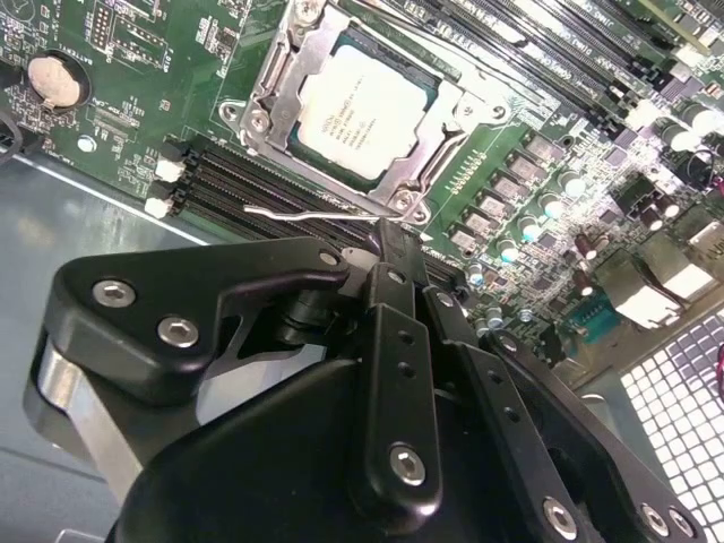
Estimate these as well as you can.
Quick check: how far is the cpu at column 363, row 105 from pixel column 131, row 61?
(A) 0.423m (B) 0.201m (C) 0.096m
-> (C) 0.096m
If you stretched a string from pixel column 266, row 26 straight to pixel column 361, row 344, how long would it be?
(A) 0.135m (B) 0.078m
-> (A) 0.135m
Compute the depth of pixel column 428, row 515 in camera coordinates.
(A) 0.030m (B) 0.061m
-> (B) 0.061m
Given pixel column 410, row 195 and pixel column 361, row 344, return the one closer to the camera.
(A) pixel column 361, row 344 (B) pixel column 410, row 195
-> (A) pixel column 361, row 344
Depth reading at pixel column 449, row 181?
(A) 0.094m (B) 0.201m
-> (B) 0.201m
The cpu at column 363, row 105 or pixel column 620, row 411: which one is farther away from the camera?
(A) pixel column 620, row 411 (B) the cpu at column 363, row 105
-> (A) pixel column 620, row 411
Please tell me the depth of pixel column 266, row 26 as seen from the camera.
(A) 0.464m (B) 0.101m (C) 0.279m (D) 0.168m
-> (D) 0.168m
